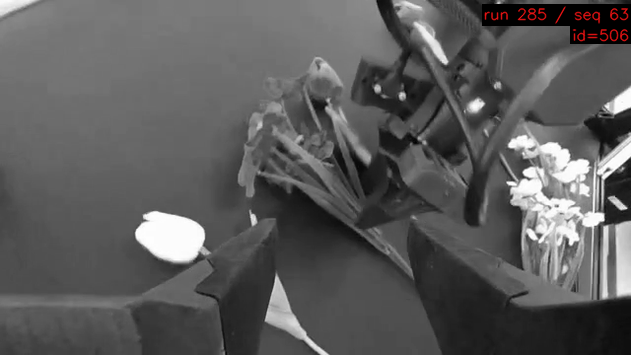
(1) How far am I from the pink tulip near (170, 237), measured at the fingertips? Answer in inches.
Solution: ~6.5 in
